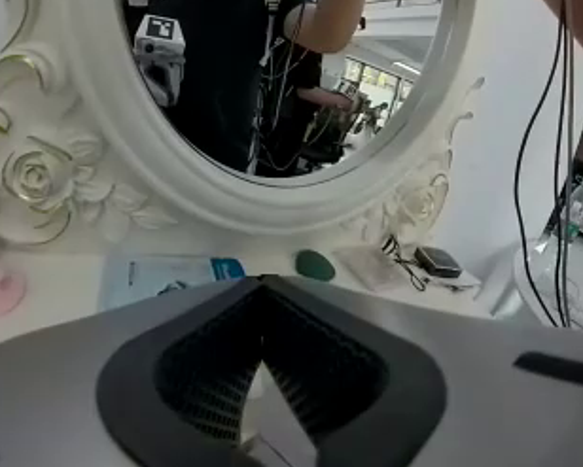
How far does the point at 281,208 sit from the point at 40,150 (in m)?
0.241

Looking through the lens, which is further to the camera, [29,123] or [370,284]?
[370,284]

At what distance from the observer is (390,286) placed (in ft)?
1.330

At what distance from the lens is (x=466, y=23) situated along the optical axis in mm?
308

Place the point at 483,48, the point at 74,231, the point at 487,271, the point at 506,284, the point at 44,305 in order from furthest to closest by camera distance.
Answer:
the point at 506,284 > the point at 487,271 > the point at 483,48 > the point at 74,231 > the point at 44,305

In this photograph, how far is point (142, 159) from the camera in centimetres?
21.8

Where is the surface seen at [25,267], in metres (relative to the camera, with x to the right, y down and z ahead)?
(-0.245, 0.051, 0.213)

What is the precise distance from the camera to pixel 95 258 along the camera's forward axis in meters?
0.262

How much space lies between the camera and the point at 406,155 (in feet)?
1.226

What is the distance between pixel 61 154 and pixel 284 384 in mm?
231

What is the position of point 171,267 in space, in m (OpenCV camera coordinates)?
(-0.125, 0.040, 0.294)

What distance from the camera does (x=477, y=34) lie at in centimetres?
32.0

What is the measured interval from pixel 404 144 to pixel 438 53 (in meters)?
0.155

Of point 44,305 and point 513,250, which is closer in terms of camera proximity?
point 44,305

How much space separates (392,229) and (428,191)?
0.085 meters

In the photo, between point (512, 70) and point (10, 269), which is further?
point (512, 70)

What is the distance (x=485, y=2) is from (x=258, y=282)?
500mm

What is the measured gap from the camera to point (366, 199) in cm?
38.1

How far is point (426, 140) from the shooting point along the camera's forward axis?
0.377m

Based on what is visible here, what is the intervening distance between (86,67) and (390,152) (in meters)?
0.371

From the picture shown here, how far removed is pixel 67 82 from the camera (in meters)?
0.159

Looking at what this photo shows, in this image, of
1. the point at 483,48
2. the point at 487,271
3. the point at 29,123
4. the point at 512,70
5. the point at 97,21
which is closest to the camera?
the point at 97,21

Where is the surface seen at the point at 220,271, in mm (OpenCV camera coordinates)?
(-77, 44, 320)
